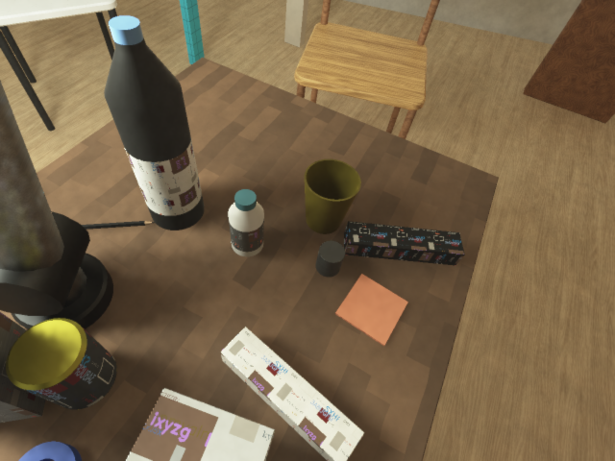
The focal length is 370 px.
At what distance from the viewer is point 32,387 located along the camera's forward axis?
357mm

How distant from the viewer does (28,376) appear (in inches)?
14.19

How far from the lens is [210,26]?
221.6 cm

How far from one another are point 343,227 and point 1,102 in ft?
1.59

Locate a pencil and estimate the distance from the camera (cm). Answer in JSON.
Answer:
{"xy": [116, 225], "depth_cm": 59.3}

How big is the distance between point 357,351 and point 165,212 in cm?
35.6

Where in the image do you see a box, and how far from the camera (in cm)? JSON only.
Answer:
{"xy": [403, 243], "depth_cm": 59.5}

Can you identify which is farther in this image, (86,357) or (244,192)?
(244,192)

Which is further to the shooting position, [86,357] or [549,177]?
[549,177]

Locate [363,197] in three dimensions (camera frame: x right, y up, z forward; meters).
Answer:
(0.107, 0.063, 0.694)

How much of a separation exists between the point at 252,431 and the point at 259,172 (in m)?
0.46

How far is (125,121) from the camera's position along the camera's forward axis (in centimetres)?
43.2

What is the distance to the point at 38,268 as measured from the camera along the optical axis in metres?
0.40

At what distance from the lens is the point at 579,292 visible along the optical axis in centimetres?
137.2

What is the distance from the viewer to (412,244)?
596mm

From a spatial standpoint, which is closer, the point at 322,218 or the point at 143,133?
the point at 143,133

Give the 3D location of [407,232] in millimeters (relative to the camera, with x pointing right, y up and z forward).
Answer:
(167, -4, 609)

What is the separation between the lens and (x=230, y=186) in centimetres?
67.5

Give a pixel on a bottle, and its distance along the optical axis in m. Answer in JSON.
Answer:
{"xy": [246, 224], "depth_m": 0.525}

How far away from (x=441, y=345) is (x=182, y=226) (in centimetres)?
44.5
